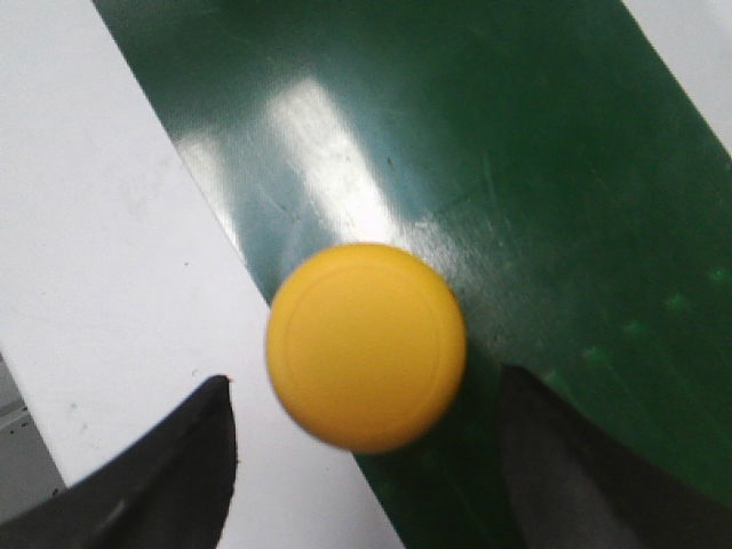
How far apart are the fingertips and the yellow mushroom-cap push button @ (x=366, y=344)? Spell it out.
Sixteen millimetres
